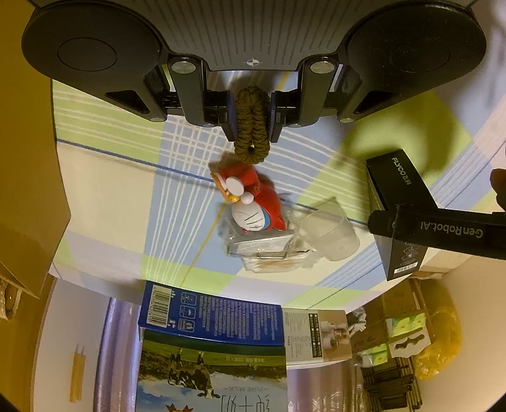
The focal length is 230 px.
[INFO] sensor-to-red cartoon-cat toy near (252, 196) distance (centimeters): 18.9
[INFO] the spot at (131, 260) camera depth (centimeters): 33.2
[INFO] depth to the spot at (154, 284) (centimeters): 37.9
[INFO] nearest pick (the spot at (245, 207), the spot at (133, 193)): spot at (245, 207)
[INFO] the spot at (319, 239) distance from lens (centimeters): 25.6
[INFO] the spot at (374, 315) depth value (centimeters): 95.1
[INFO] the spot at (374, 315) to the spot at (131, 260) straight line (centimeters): 112.1
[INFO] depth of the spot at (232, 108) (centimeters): 10.7
